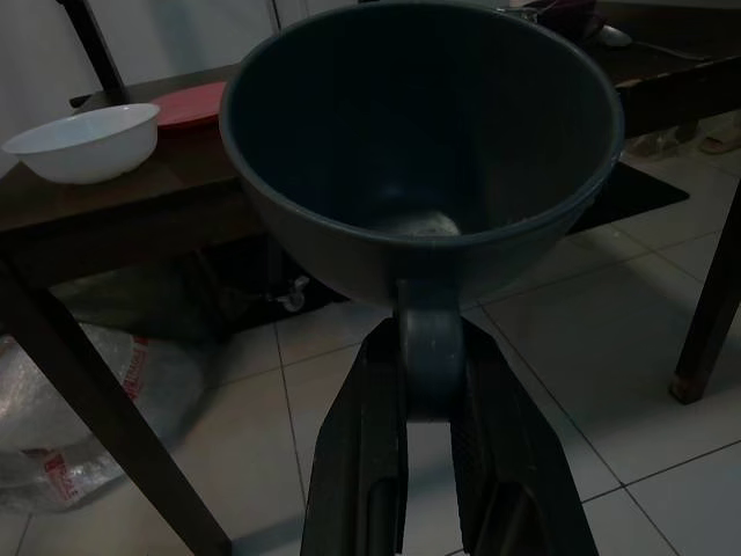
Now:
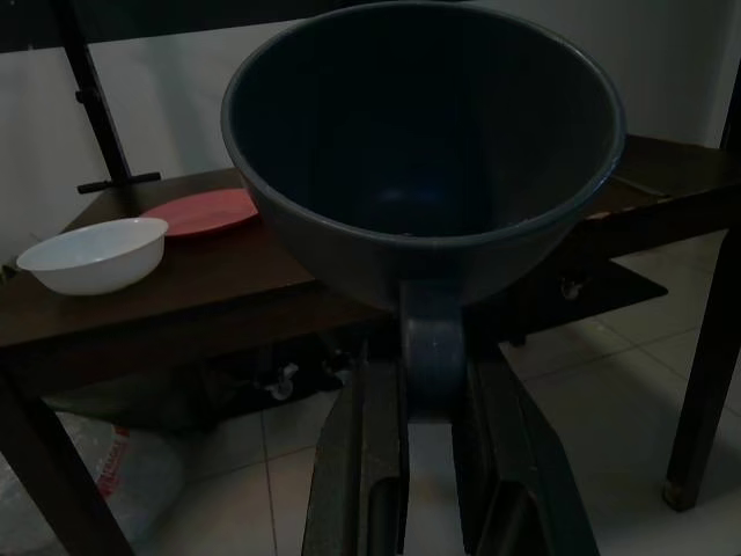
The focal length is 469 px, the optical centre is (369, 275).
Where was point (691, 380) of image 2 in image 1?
[711, 274]
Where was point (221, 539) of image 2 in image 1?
[243, 436]
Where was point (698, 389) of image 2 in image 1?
[717, 283]
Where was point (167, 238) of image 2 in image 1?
[160, 126]
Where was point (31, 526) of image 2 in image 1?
[64, 424]
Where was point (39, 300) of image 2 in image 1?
[34, 191]
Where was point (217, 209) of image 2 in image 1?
[213, 103]
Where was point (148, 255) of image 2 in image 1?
[141, 142]
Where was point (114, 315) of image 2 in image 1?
[110, 199]
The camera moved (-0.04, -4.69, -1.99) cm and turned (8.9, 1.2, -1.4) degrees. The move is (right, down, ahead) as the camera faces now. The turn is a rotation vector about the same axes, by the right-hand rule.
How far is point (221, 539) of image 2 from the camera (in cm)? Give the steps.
Match in image 1: (243, 436)
Lens distortion: small
Without the rotation = (243, 436) rotated by (-8.9, -1.2, 1.4) degrees = (218, 520)
Parallax in y = 520 - 539 = -19 px
Pixels from centre = 520 - 275 = 245 px
Depth = (focal length * move down - pixels from centre * move ahead) / parallax = (469 * (-4.69) - 245 * (-1.99)) / (-19) = (-2199.61 - (-487.55)) / (-19) = -1712.06 / (-19) = 90.1 cm
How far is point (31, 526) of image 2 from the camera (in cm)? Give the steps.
Match in image 1: (64, 424)
Lens distortion: small
Without the rotation = (64, 424) rotated by (-8.9, -1.2, 1.4) degrees = (25, 504)
Parallax in y = 504 - 526 = -22 px
Pixels from centre = 504 - 275 = 229 px
Depth = (focal length * move down - pixels from centre * move ahead) / parallax = (469 * (-4.69) - 229 * (-1.99)) / (-22) = (-2199.61 - (-455.71)) / (-22) = -1743.9 / (-22) = 79.3 cm
